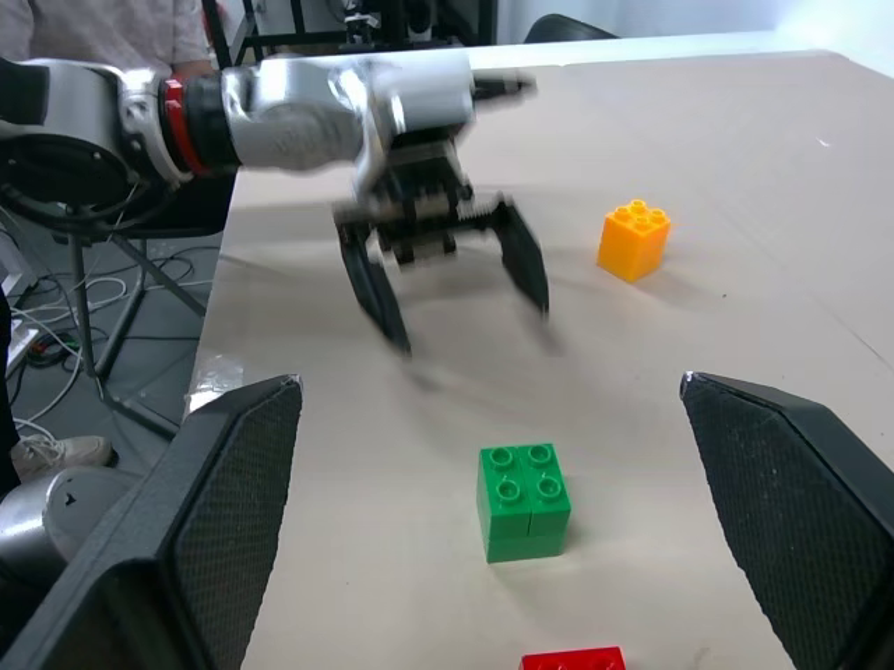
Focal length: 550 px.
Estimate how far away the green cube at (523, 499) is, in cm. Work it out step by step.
Physical size ≈ 4.8 cm
Endpoints: (518, 445), (530, 559)
Apparent size = √((530 - 518)² + (559 - 445)²) = 115 px
Distance from the camera = focal length × physical size / apparent size = 550 × 4.8 / 115 = 23.0 cm
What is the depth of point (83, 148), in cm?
29.8
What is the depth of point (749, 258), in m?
0.381
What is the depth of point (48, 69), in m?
0.292
